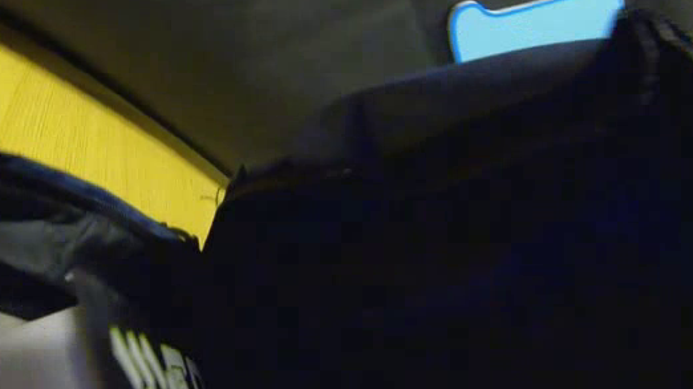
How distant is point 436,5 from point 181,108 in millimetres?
269

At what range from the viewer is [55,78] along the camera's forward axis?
0.31m

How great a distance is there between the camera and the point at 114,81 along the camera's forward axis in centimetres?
34.8

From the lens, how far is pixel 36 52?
29.8cm

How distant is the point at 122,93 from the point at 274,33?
164mm

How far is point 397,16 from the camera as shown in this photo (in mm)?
343

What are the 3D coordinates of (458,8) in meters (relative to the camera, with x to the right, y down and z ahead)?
(0.116, -0.190, 0.343)

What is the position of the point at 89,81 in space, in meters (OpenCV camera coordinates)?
(-0.237, -0.142, 0.356)

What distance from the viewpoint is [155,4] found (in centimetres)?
28.2

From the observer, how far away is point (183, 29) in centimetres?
31.3

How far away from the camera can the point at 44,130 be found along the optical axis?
0.27 meters

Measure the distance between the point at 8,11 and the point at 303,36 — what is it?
0.811 feet

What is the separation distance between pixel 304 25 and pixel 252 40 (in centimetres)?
4.6

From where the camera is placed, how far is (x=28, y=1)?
0.24 meters

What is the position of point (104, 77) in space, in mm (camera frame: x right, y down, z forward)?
(-212, -138, 343)

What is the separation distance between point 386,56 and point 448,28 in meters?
0.07

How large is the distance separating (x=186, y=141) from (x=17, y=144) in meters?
0.21

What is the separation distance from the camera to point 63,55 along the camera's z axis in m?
0.31
